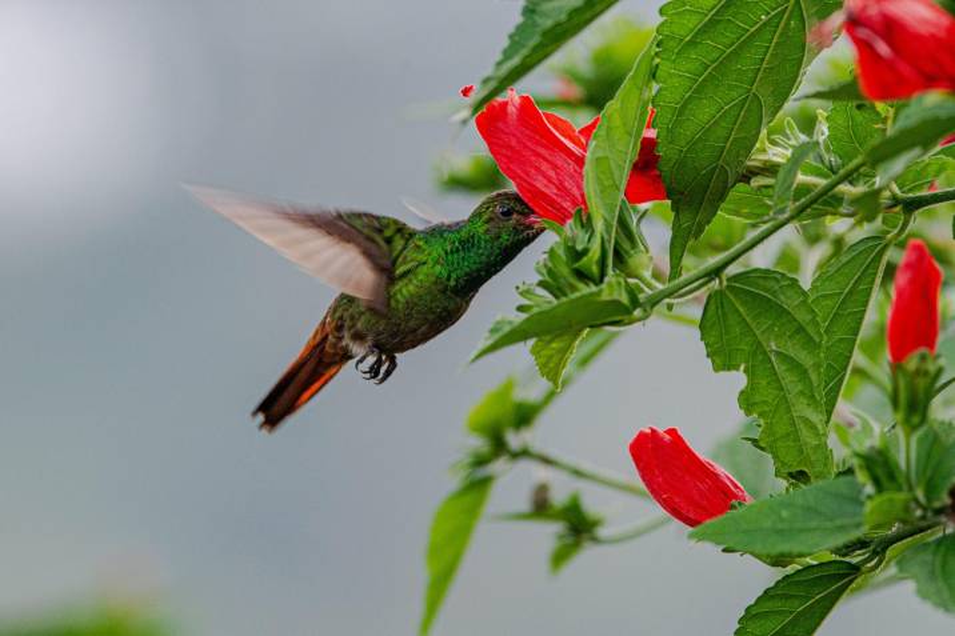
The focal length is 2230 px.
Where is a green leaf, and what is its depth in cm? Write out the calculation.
Location: (616, 147)
Opposite edges: (606, 270), (651, 40)
Size in pixels = sqrt((651 - 606)^2 + (270 - 40)^2) = 234 px
Real size ≈ 5.6 cm
Depth = focal length * real size / size in pixels = 2230 * 5.6 / 234 = 53.4 cm
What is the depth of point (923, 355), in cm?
50.6
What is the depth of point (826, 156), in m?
0.570
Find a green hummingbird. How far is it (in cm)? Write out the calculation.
Location: (376, 279)
Opposite edges: (256, 407), (542, 231)
Size in pixels = sqrt((542 - 256)^2 + (407 - 231)^2) = 336 px
Real size ≈ 10.6 cm
Depth = focal length * real size / size in pixels = 2230 * 10.6 / 336 = 70.4 cm
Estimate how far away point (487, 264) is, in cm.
68.3
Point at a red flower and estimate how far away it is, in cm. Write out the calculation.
Location: (555, 156)
Opposite edges: (475, 123), (664, 198)
Size in pixels = sqrt((664 - 475)^2 + (198 - 123)^2) = 203 px
Real size ≈ 5.1 cm
Depth = focal length * real size / size in pixels = 2230 * 5.1 / 203 = 56.0 cm
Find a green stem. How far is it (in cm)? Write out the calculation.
Location: (752, 238)
Opposite edges: (646, 307), (864, 163)
Size in pixels = sqrt((864 - 646)^2 + (307 - 163)^2) = 261 px
Real size ≈ 6.2 cm
Depth = focal length * real size / size in pixels = 2230 * 6.2 / 261 = 53.0 cm
